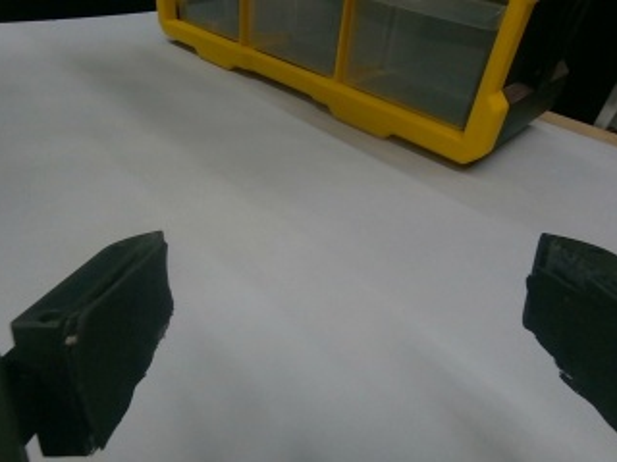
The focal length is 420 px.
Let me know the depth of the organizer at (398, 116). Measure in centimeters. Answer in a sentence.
That's 30.7 centimeters.
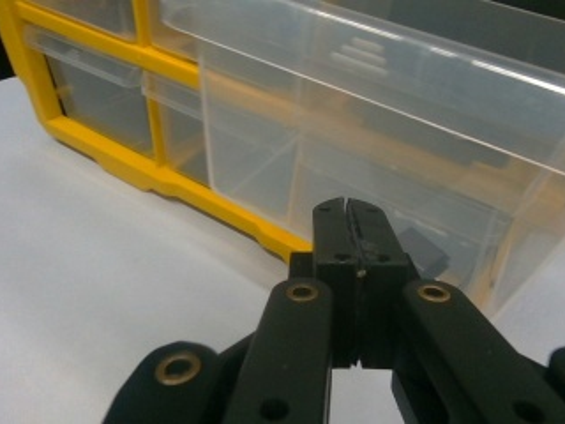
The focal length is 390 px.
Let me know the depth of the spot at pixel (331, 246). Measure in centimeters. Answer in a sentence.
That's 8.5 centimeters.
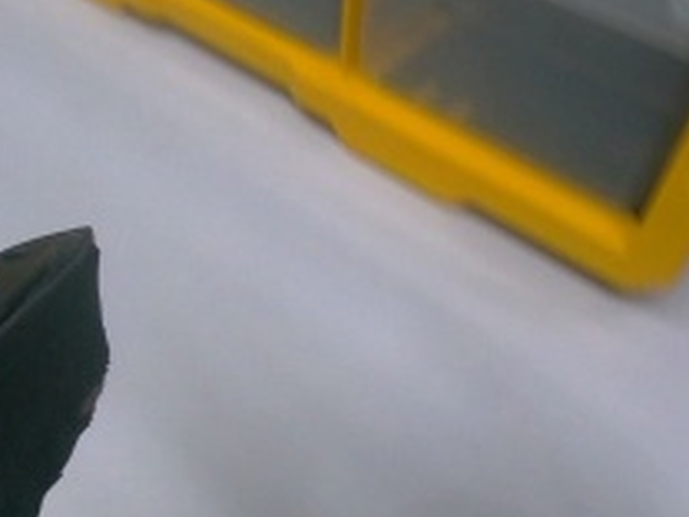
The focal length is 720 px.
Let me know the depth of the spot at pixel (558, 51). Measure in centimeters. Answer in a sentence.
That's 20.7 centimeters.
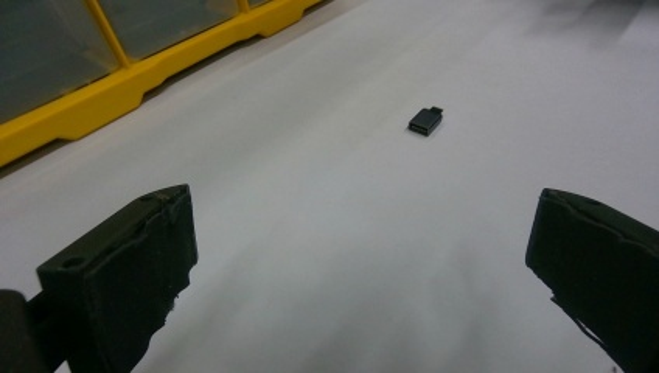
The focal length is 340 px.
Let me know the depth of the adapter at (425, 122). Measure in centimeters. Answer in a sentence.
That's 21.3 centimeters.
